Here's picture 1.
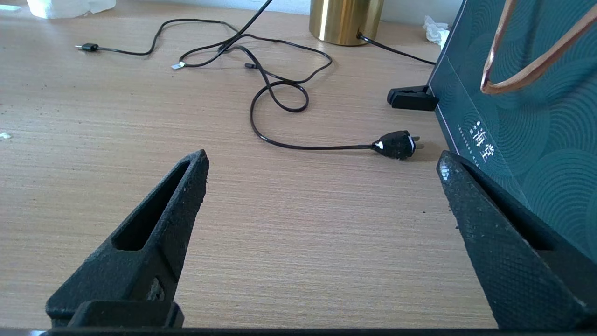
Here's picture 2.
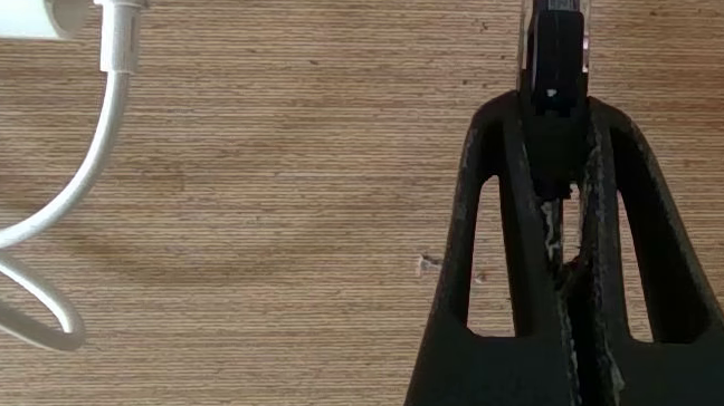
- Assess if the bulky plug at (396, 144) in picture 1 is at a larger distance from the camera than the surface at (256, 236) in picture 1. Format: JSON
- {"answer": true}
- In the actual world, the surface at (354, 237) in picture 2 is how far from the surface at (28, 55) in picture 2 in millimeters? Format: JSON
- {"answer_mm": 74}
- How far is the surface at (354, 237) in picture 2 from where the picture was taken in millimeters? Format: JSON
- {"answer_mm": 151}
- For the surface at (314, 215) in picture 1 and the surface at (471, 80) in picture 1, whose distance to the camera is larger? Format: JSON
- {"answer": "surface at (471, 80) in picture 1"}
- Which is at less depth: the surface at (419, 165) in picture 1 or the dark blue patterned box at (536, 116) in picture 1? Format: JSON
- {"answer": "dark blue patterned box at (536, 116) in picture 1"}
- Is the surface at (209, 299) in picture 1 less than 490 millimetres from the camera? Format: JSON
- {"answer": true}
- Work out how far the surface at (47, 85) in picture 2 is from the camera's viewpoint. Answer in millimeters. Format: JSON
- {"answer_mm": 155}
